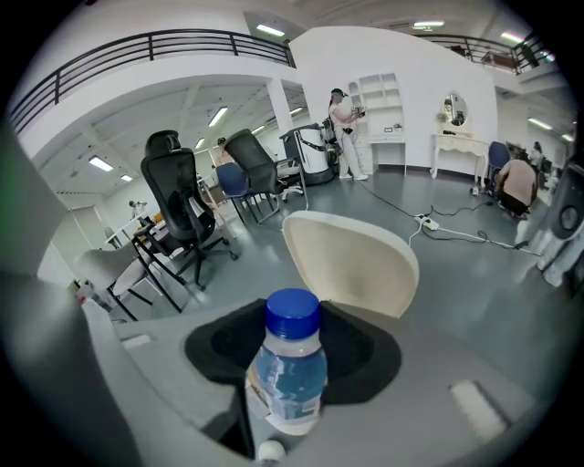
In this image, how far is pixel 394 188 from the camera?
1638 mm

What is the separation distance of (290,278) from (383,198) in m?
1.461

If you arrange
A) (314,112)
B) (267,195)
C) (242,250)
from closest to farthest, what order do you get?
1. (242,250)
2. (267,195)
3. (314,112)

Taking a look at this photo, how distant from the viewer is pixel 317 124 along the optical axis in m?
2.050

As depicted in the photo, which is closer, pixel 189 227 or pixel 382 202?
pixel 189 227

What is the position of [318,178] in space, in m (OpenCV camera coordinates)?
(0.469, -0.984, 2.402)

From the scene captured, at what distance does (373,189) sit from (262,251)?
1.723 meters

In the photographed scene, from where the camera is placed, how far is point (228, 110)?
327.6 cm

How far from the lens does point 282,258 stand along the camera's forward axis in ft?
3.569

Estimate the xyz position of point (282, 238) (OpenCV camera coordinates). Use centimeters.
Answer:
(-9.6, 6.2, 132.0)

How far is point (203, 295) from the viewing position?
936mm

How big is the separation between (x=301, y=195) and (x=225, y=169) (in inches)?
47.80

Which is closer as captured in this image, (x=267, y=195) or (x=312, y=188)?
(x=267, y=195)

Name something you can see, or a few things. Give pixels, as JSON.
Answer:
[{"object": "blue-capped water bottle", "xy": [290, 374]}]

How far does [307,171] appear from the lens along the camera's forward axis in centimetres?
239.4

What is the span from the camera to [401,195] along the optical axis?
1429mm

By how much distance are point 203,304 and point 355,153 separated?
285.6 centimetres

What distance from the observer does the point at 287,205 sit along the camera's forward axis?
200.0cm
